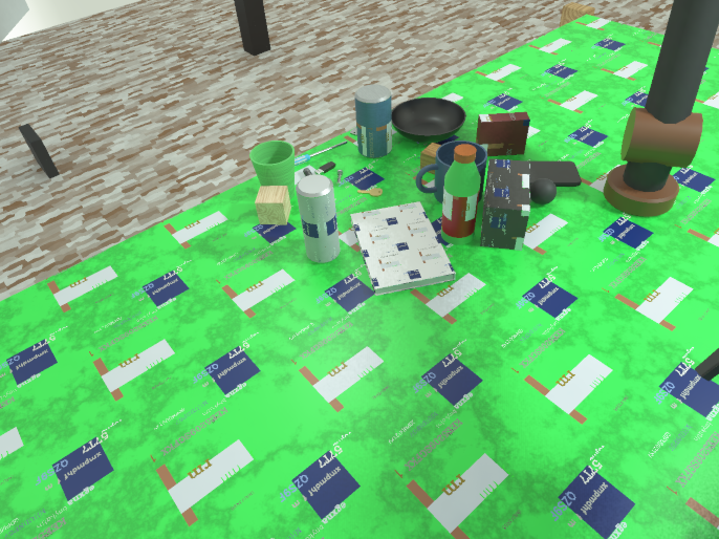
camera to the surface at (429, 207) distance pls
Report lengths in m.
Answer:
0.920
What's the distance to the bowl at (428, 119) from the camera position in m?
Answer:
1.114
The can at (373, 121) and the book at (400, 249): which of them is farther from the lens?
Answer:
can
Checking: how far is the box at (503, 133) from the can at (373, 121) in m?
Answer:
0.237
